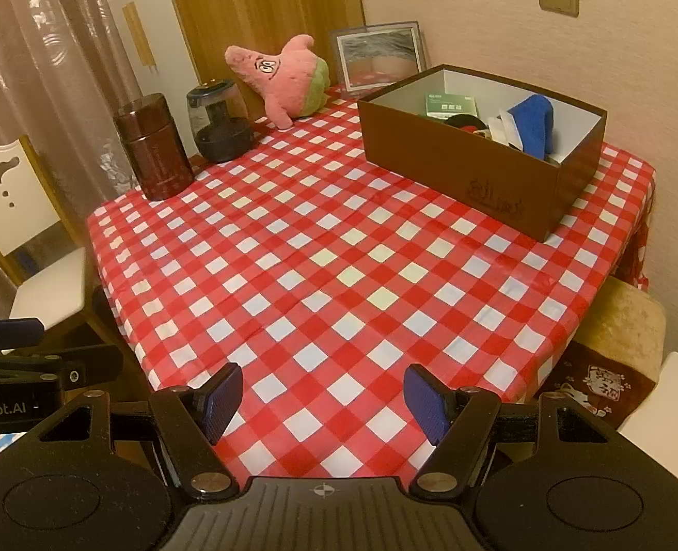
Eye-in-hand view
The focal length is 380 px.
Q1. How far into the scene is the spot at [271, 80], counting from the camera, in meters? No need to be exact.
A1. 0.74

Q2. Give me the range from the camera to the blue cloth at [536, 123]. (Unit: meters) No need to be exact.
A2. 0.49

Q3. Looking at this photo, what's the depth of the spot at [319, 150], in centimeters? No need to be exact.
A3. 71

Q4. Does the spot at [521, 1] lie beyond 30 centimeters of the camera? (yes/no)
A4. Yes.

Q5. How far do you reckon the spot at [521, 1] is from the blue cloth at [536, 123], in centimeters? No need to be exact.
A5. 33

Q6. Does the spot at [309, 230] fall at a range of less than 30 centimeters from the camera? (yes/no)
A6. No.

